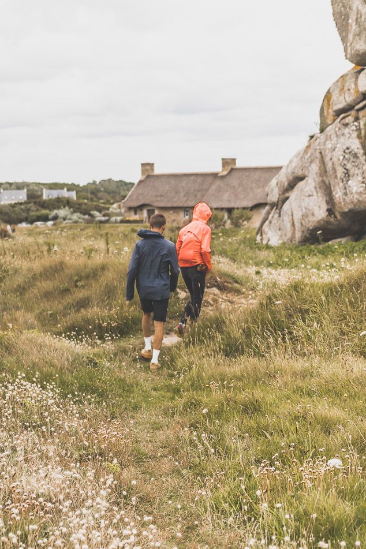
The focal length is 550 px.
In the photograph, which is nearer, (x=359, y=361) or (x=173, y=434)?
(x=173, y=434)

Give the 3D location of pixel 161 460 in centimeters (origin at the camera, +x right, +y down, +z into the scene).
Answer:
(-21, 185, 539)

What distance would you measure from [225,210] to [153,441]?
4466 centimetres

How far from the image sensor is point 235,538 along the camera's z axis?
3.86 meters

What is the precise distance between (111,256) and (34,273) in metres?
2.00

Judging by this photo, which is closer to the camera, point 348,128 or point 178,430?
point 178,430

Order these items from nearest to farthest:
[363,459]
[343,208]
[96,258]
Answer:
[363,459]
[96,258]
[343,208]

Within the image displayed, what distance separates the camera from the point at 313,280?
410 inches

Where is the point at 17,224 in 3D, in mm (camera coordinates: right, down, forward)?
(-17046, -5119, 56851)

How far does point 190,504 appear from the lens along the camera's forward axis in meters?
4.47

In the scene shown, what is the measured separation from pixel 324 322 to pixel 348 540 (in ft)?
15.8

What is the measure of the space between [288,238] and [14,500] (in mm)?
17360

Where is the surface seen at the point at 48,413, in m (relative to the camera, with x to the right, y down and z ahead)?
(-1.52, 1.57, 6.12)

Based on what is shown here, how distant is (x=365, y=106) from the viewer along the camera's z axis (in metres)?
18.1

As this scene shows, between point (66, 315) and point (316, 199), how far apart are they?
36.2 ft

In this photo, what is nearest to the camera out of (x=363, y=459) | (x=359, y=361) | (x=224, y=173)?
(x=363, y=459)

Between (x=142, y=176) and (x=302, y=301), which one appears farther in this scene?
(x=142, y=176)

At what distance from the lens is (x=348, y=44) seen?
18615 millimetres

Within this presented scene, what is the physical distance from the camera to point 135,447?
563 cm

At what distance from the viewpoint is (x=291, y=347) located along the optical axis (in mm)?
7970

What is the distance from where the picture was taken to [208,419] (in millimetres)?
6148

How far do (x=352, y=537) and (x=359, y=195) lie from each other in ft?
47.9

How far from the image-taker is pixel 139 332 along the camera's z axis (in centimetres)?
1026
